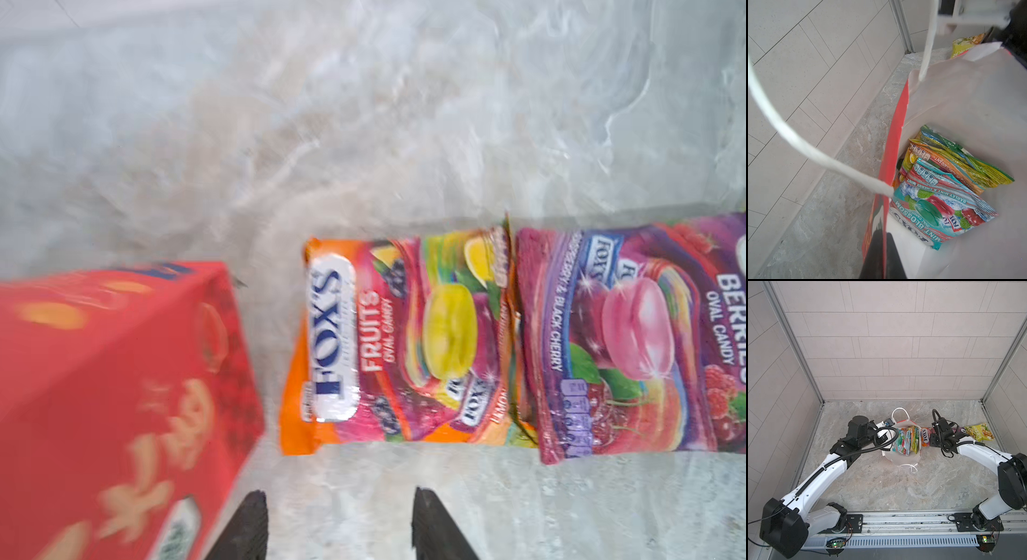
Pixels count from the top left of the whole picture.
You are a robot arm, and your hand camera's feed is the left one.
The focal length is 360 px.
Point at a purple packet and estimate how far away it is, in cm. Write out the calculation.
Location: (667, 343)
Opposite edges: (689, 220), (693, 449)
Span in the image = √((693 − 689)² + (449 − 220)²) = 229 px
True span ≈ 11.7 cm
Depth = focal length × true span / span in the image = 360 × 11.7 / 229 = 18.4 cm
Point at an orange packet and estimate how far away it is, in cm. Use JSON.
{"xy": [399, 343], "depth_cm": 21.1}
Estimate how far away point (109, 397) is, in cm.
12.1
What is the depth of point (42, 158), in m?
0.354
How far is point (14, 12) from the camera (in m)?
0.401
